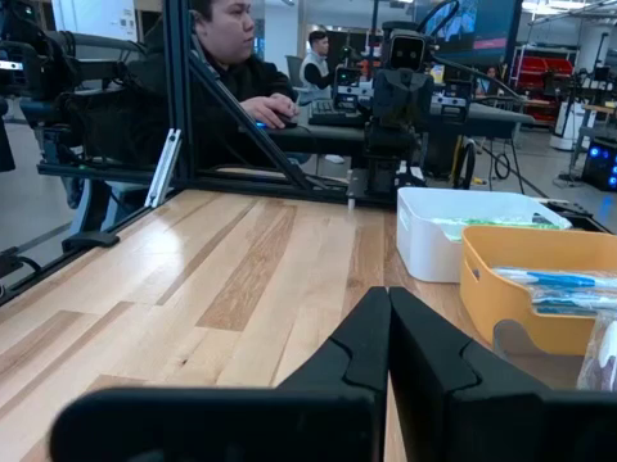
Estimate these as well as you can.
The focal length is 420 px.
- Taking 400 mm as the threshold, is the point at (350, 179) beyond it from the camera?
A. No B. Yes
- B. Yes
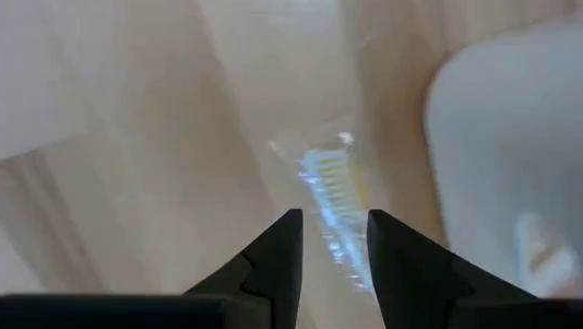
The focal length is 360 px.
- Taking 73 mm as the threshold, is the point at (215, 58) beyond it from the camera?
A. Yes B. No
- A. Yes
